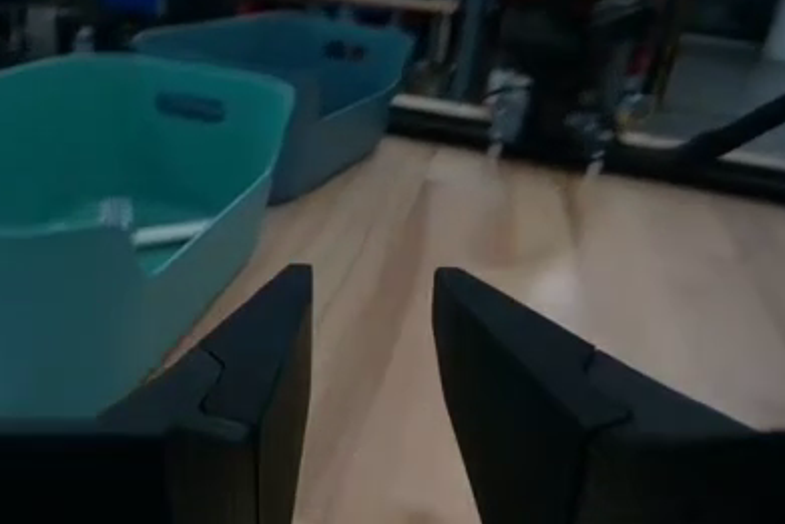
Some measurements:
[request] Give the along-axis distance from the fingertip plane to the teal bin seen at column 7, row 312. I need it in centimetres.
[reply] 12.8 centimeters
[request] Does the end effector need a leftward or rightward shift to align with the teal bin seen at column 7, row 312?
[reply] left
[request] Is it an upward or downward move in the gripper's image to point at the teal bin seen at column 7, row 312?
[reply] down
